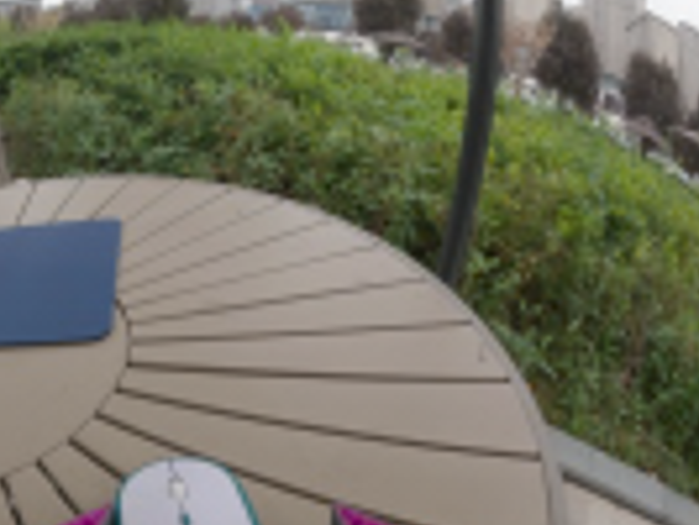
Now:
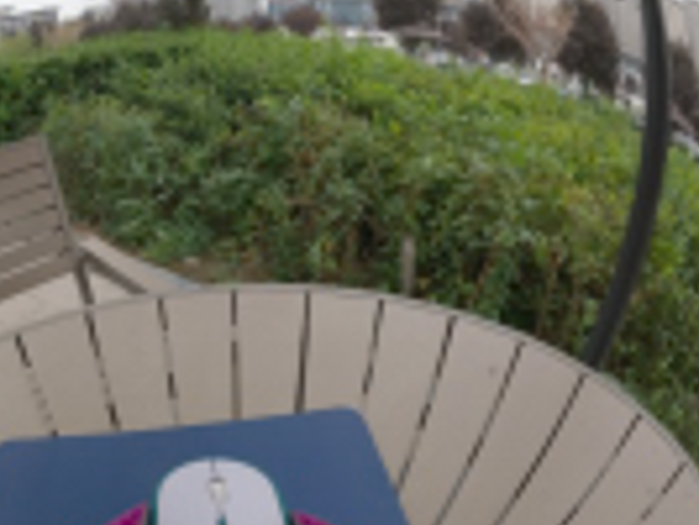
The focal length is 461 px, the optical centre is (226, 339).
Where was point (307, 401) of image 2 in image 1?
[93, 220]
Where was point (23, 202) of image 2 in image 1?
out of view
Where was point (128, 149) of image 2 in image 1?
[79, 126]
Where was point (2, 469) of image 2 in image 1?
out of view
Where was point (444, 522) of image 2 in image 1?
[143, 265]
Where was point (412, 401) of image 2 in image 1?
[162, 221]
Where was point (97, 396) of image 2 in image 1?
out of view
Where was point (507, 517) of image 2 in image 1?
[193, 268]
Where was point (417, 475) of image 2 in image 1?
[140, 247]
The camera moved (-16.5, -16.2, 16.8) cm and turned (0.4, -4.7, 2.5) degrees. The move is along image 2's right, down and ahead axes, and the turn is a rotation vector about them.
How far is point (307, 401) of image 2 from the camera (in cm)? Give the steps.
In image 1: (93, 220)
Lens distortion: too large to triangulate
Estimated depth ≈ 31.2 cm
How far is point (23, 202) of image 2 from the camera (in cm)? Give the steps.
In image 1: out of view, so can't triangulate
Estimated depth ≈ 76.2 cm
